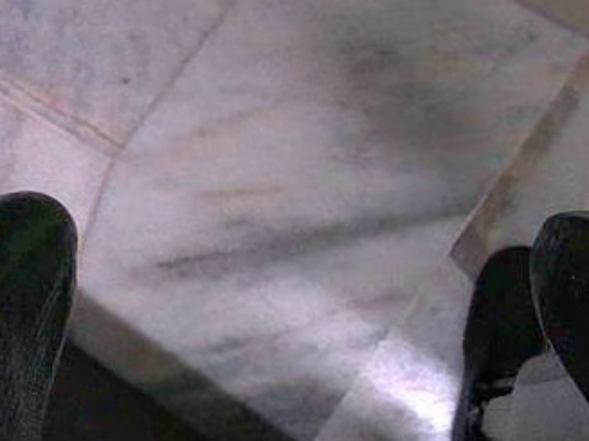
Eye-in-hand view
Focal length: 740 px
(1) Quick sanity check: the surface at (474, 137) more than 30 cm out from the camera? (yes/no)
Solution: yes
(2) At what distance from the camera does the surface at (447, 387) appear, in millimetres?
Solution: Around 626 mm.
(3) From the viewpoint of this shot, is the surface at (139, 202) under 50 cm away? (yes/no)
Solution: no
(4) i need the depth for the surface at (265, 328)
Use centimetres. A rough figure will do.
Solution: It's about 66 cm away.
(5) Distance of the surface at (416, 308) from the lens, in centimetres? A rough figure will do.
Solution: Depth: 63 cm.
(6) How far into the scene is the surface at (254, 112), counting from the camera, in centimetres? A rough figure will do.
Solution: Maybe 64 cm.
